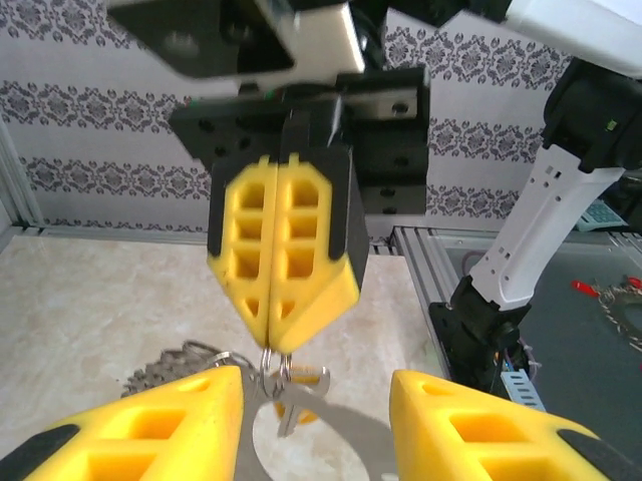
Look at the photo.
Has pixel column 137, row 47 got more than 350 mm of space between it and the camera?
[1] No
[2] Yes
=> 2
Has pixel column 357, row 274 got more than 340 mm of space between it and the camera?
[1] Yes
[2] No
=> 2
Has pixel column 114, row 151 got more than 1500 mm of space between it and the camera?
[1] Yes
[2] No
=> 2
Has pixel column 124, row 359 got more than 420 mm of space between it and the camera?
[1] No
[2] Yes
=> 2
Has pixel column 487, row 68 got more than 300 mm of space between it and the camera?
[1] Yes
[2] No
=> 1
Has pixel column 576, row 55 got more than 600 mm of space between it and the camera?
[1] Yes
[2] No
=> 2
